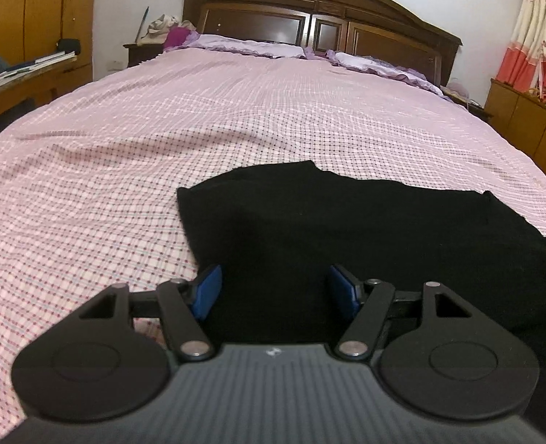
**Question:** At what distance from the camera does point (x=422, y=25) appear?
**Answer:** About 55.8 inches

**Question:** farther from camera: point (x=62, y=234) than point (x=353, y=44)?
**Answer:** No

**Question:** What's the depth of point (x=166, y=204) in this frame?
**Answer:** About 8.1 inches

**Question:** Determine whether point (x=306, y=278) is positioned at a distance of less than 4 inches from the camera.
**Answer:** No

